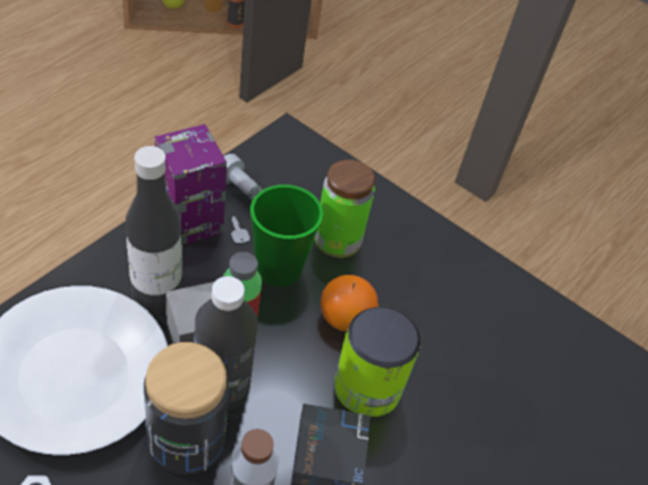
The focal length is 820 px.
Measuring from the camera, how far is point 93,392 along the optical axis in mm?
875

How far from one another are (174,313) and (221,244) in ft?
0.556

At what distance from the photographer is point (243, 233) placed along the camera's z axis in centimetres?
105.1

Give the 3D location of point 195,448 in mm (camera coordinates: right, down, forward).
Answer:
(-124, 201, 789)

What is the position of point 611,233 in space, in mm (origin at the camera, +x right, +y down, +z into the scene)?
(773, -23, 2342)

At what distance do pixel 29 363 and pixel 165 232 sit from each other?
221 millimetres

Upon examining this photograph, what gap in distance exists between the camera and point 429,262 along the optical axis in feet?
3.485

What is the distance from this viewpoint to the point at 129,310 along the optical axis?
93.1cm

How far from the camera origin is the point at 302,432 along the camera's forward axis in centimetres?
85.3

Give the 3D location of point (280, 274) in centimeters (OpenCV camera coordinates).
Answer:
(-5.2, 3.9, 98.3)

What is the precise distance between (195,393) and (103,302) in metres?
0.244

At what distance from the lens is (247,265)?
0.888m

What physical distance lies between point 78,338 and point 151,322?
8.7 cm

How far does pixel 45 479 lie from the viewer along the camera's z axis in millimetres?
792

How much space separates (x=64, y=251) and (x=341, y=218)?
1281 mm

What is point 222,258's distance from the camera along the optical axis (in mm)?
1023

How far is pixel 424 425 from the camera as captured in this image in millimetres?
911
